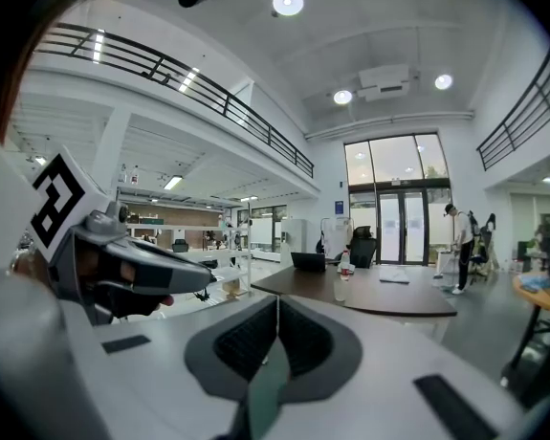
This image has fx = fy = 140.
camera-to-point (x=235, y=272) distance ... 2.52 m.
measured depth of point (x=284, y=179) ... 3.37 m.
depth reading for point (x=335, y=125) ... 4.52 m.
